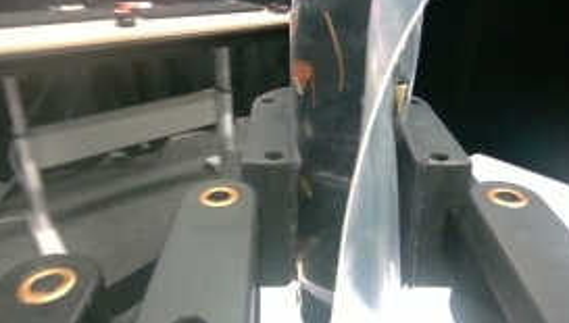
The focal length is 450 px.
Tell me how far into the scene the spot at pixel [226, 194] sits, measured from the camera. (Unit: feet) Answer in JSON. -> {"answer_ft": 0.3}
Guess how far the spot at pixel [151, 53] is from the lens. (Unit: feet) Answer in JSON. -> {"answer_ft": 3.5}
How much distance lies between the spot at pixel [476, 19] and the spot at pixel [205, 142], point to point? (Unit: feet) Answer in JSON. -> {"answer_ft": 4.8}
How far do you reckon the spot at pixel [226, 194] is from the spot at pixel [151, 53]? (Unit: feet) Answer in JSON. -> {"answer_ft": 3.5}
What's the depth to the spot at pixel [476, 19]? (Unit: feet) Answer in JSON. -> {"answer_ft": 4.2}
